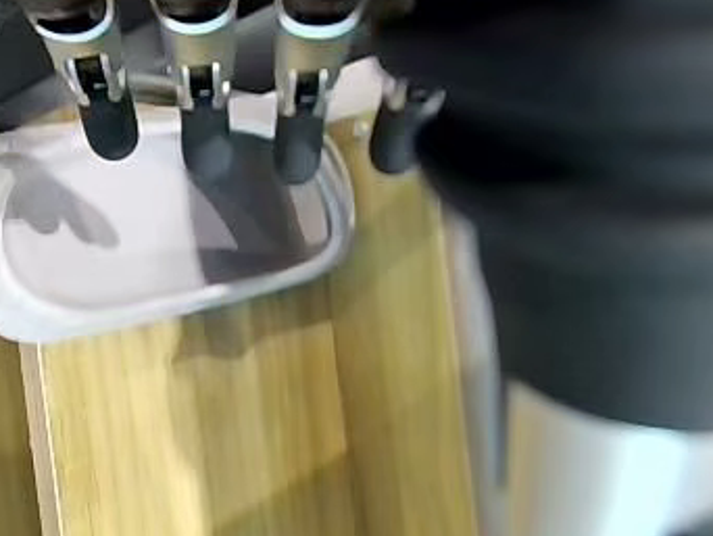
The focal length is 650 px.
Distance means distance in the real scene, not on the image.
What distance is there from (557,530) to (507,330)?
0.064 feet

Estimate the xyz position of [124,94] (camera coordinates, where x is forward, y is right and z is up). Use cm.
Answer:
(15.5, -5.6, 4.2)

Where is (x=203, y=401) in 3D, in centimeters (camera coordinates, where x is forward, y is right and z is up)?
(33.7, -8.0, -7.0)

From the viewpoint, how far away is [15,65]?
0.191 meters

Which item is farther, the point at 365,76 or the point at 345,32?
the point at 365,76

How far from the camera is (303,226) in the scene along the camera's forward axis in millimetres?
327

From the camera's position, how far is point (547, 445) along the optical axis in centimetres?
6.2

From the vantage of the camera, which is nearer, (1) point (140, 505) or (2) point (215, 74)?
(2) point (215, 74)

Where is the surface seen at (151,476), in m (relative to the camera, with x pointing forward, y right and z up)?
(0.306, -0.099, -0.101)

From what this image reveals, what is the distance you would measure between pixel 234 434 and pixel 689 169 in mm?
332

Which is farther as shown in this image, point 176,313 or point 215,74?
point 176,313

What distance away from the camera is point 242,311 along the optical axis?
1.176 ft

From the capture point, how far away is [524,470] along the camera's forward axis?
6.6cm

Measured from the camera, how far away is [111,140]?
0.547ft

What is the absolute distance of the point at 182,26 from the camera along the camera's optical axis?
0.139 m

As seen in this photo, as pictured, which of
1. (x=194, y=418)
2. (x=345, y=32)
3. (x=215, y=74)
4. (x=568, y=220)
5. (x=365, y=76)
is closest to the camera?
(x=568, y=220)

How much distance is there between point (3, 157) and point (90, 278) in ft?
0.182

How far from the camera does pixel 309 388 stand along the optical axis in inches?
15.80

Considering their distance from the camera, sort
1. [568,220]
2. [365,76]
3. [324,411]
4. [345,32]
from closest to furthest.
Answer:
[568,220]
[345,32]
[365,76]
[324,411]

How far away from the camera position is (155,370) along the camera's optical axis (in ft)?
1.026

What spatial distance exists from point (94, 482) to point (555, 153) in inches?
11.10

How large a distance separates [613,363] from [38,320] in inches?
8.87
